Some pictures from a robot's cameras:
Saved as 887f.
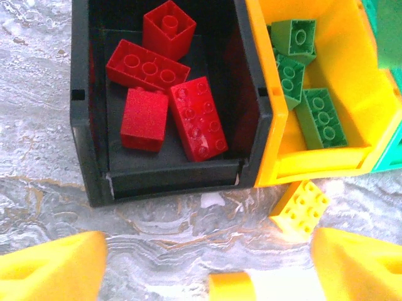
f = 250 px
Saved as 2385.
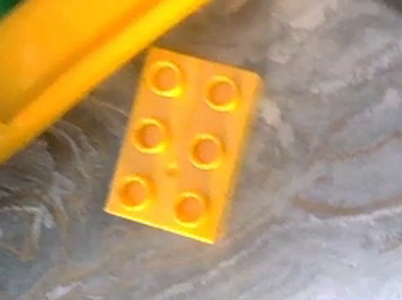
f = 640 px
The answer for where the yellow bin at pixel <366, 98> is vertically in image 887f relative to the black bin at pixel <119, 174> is up.
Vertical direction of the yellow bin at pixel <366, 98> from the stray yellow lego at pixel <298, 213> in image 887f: up
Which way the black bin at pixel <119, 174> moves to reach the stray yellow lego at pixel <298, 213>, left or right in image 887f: right.
